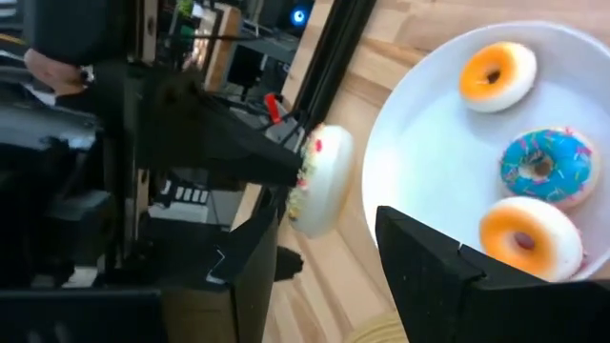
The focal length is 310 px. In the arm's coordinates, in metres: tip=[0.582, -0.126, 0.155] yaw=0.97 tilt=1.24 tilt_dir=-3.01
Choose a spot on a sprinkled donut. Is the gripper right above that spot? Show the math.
Sprinkled donut: at (549, 162)
Where the gripper would land: (539, 251)
Offset right in the image ~ 0.015 m
Offset up in the image ~ 0.048 m
Image right, in the arm's axes = (cos(yaw), sin(yaw)) = (cos(0.97), sin(0.97)) = (0.565, 0.825)
Image up, in the arm's axes = (-sin(yaw), cos(yaw)) = (-0.825, 0.565)
Move = offset right * image right + offset up * image up = 0.015 * (0.565, 0.825) + 0.048 * (-0.825, 0.565) = (-0.031, 0.039) m
Goal = tip + move = (0.582, -0.126) + (-0.031, 0.039) = (0.551, -0.087) m
Length of the move = sqrt((-0.031)**2 + 0.039**2) = 0.050 m
Lined up (within 0.02 m)? 0.050 >= 0.02, so no
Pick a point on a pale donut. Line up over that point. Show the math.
Pale donut: at (498, 72)
Where the gripper would land: (539, 251)
Offset right in the image ~ 0.006 m, ignoring height (the point only appears left of the landing spot because of the viewpoint)
Offset up in the image ~ 0.119 m
Image right, in the arm's axes = (cos(yaw), sin(yaw)) = (cos(0.97), sin(0.97)) = (0.565, 0.825)
Image up, in the arm's axes = (-sin(yaw), cos(yaw)) = (-0.825, 0.565)
Move = offset right * image right + offset up * image up = 0.006 * (0.565, 0.825) + 0.119 * (-0.825, 0.565) = (-0.095, 0.072) m
Goal = tip + move = (0.582, -0.126) + (-0.095, 0.072) = (0.487, -0.054) m
Length of the move = sqrt((-0.095)**2 + 0.072**2) = 0.119 m
Lined up already (within 0.02 m)? 0.119 >= 0.02, so no
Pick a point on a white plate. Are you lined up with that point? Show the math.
White plate: at (437, 143)
Where the gripper would land: (539, 251)
Offset right in the image ~ -0.061 m
Offset up in the image ~ 0.100 m
Image right, in the arm's axes = (cos(yaw), sin(yaw)) = (cos(0.97), sin(0.97)) = (0.565, 0.825)
Image up, in the arm's axes = (-sin(yaw), cos(yaw)) = (-0.825, 0.565)
Move = offset right * image right + offset up * image up = -0.061 * (0.565, 0.825) + 0.100 * (-0.825, 0.565) = (-0.117, 0.006) m
Goal = tip + move = (0.582, -0.126) + (-0.117, 0.006) = (0.465, -0.120) m
Length of the move = sqrt((-0.117)**2 + 0.006**2) = 0.117 m
Lined up (within 0.02 m)? 0.117 >= 0.02, so no
